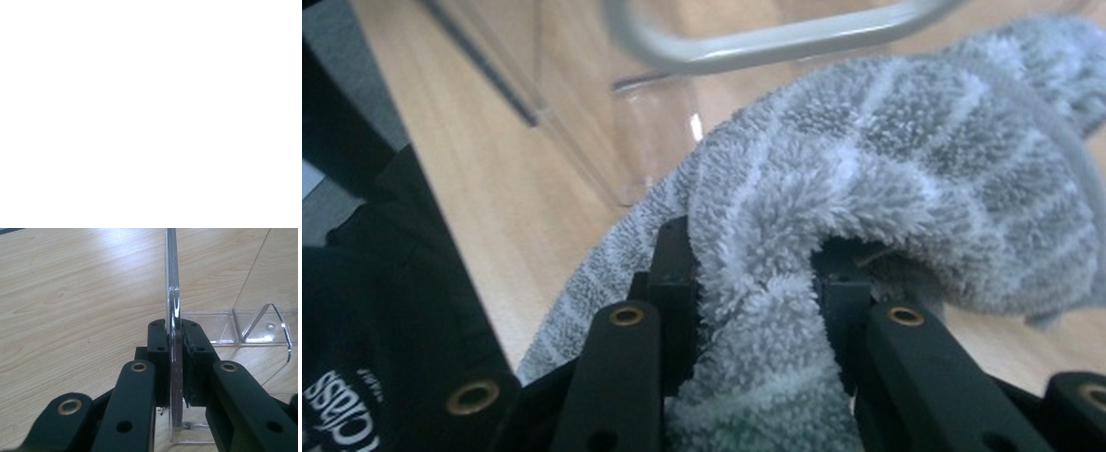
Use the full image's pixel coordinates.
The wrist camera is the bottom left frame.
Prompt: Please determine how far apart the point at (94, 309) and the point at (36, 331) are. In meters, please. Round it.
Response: approx. 0.07 metres

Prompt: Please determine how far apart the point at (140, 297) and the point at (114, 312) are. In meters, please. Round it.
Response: approx. 0.04 metres

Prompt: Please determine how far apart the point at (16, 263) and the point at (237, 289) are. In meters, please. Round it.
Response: approx. 0.33 metres

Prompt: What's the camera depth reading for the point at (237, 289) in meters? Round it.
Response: approx. 0.26 metres

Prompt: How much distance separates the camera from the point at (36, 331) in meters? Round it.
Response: approx. 0.25 metres

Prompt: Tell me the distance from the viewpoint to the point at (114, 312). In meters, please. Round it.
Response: approx. 0.26 metres

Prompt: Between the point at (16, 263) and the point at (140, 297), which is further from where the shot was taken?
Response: the point at (16, 263)

